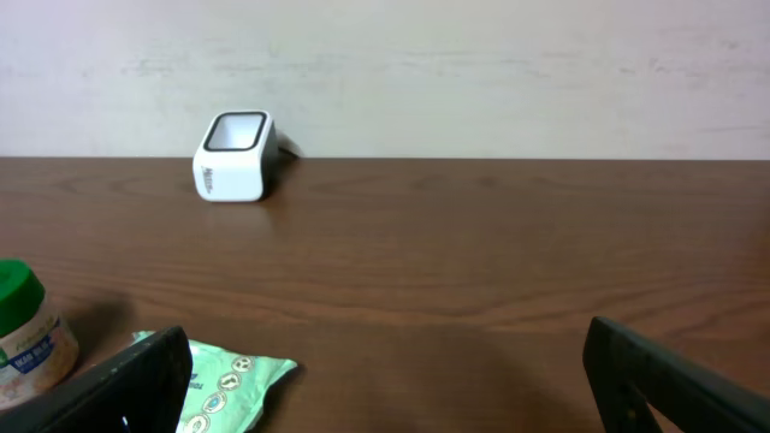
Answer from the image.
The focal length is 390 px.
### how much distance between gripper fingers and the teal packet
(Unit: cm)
about 19.8 centimetres

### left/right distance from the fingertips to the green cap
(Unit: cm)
left 23.3 centimetres

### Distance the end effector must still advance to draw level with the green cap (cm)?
about 13.3 centimetres

